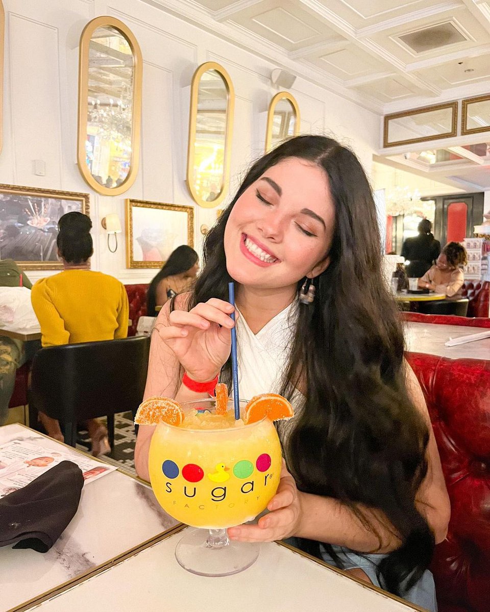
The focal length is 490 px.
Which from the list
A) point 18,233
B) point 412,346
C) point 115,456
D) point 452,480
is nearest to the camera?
point 452,480

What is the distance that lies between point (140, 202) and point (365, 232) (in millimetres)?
4421

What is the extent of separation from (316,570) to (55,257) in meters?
4.33

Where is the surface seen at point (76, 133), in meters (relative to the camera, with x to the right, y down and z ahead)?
(-1.53, -1.57, 4.48)

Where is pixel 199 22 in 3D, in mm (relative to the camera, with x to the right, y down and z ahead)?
(-498, -3098, 5375)

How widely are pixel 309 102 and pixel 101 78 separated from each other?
347 centimetres

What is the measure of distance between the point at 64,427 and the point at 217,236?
6.01ft

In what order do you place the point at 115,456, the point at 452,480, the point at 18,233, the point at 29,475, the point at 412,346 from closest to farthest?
the point at 29,475
the point at 452,480
the point at 412,346
the point at 115,456
the point at 18,233

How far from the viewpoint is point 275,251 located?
1.01 m

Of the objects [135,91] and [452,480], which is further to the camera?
[135,91]

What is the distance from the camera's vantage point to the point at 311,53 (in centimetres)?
626

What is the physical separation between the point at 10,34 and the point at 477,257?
9.32 metres

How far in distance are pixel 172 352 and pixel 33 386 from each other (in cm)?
176

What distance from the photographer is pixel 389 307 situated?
113 cm

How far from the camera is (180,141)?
5504mm

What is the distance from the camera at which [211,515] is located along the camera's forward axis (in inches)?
24.4

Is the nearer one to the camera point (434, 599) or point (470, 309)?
point (434, 599)

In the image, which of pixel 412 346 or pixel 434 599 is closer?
pixel 434 599

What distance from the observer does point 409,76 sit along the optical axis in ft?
22.2

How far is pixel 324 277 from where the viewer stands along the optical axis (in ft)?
3.84

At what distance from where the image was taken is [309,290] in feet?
3.86

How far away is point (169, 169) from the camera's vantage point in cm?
549

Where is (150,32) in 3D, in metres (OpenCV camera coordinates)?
(-0.98, -2.82, 5.08)
